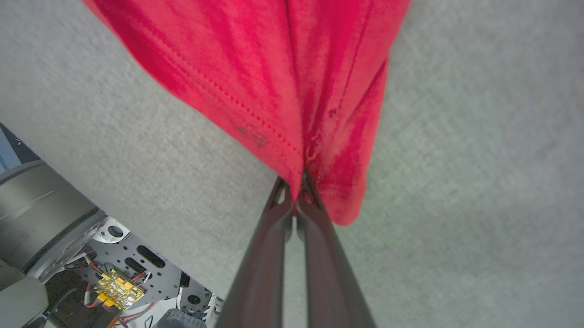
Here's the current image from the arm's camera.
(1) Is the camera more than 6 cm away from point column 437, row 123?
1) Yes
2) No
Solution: 1)
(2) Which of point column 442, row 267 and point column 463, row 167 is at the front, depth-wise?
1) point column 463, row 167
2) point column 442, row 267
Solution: 1)
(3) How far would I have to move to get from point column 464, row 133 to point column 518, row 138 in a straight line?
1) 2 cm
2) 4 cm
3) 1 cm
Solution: 1)
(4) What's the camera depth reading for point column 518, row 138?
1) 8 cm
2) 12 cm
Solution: 1)
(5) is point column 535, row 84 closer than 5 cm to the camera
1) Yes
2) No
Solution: 2)
